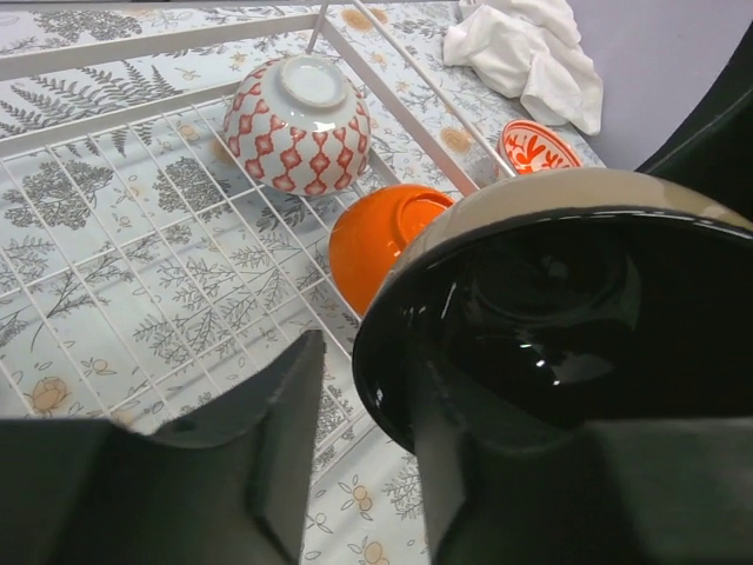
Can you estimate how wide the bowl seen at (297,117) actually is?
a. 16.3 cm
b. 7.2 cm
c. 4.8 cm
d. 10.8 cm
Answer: d
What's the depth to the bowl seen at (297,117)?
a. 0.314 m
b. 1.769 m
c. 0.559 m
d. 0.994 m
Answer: a
